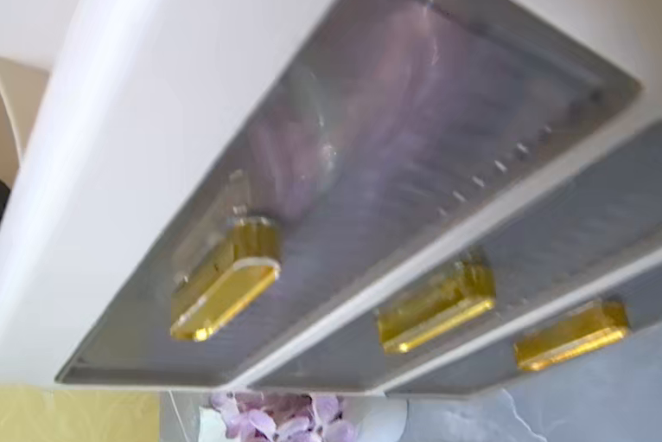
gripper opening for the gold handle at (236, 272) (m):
0.015
